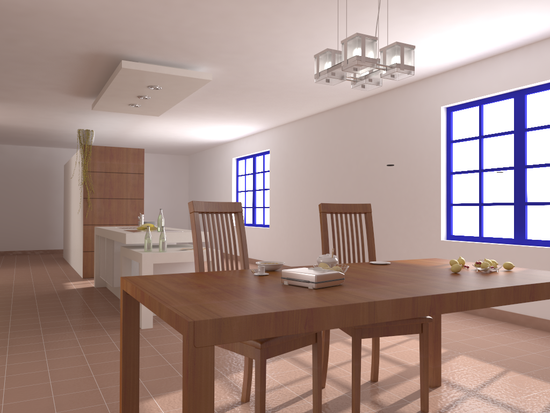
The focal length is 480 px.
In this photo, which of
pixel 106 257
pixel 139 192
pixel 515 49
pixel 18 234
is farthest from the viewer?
pixel 18 234

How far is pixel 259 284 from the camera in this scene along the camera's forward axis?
5.80 feet

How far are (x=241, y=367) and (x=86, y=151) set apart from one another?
5119 mm

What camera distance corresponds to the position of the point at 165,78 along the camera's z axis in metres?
4.83

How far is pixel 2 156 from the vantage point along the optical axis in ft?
35.2

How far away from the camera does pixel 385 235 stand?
587cm

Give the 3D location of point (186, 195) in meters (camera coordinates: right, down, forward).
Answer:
(-2.38, -0.29, 12.75)

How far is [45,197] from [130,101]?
648 cm

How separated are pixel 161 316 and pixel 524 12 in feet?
11.6

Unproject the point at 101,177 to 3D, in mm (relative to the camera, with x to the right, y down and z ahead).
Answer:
(-2645, -437, 7250)

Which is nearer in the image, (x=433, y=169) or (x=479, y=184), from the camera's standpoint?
(x=479, y=184)

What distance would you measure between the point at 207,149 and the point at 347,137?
5.61 meters

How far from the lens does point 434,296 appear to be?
157 cm

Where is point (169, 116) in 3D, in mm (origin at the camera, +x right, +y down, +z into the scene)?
(-1658, -1412, 7523)

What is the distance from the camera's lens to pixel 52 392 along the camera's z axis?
265cm

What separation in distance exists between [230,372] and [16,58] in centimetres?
374

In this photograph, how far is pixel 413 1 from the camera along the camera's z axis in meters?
3.37

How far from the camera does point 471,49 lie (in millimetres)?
4351

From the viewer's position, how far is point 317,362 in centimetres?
222

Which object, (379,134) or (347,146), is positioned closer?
(379,134)

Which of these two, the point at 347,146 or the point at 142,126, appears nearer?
the point at 347,146

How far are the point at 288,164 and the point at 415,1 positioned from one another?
4767mm

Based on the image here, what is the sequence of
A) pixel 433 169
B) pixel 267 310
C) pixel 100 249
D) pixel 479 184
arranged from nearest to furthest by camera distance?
pixel 267 310 < pixel 479 184 < pixel 433 169 < pixel 100 249
